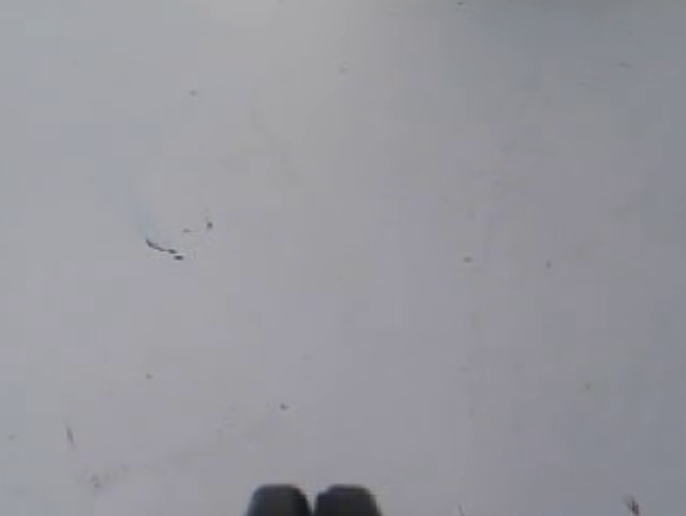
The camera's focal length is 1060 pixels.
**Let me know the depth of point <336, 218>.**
0.353 metres or so.

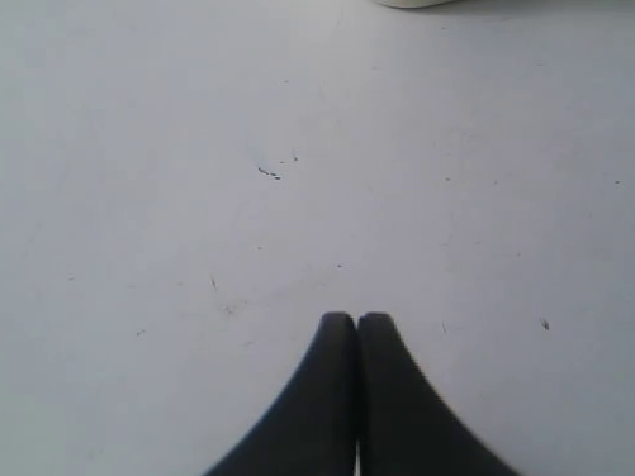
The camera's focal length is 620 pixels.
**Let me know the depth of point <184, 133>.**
0.378 metres or so.

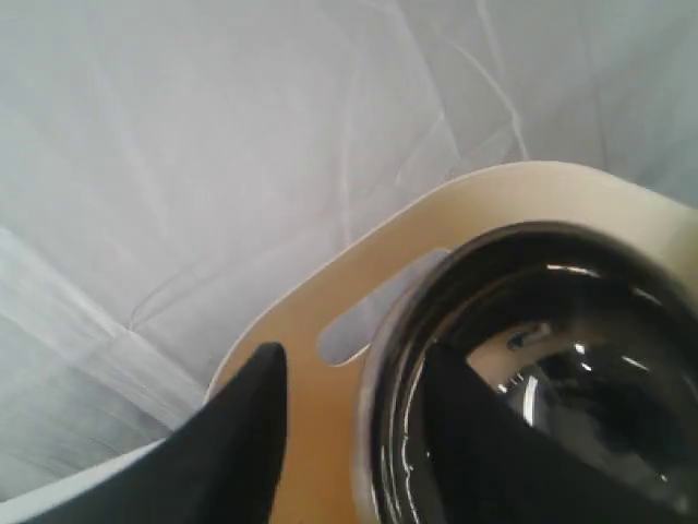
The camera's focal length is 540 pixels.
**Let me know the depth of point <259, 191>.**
0.359 metres or so.

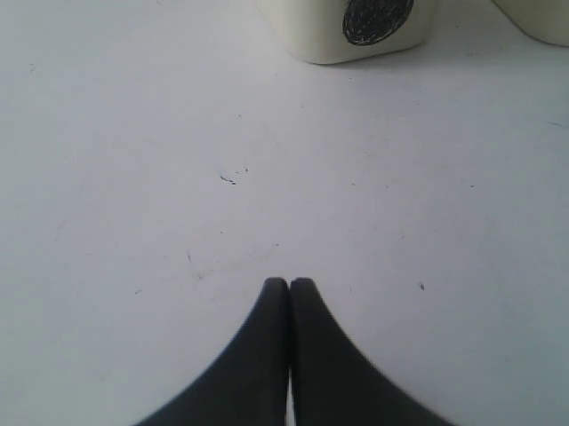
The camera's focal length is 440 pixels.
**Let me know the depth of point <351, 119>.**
0.360 metres or so.

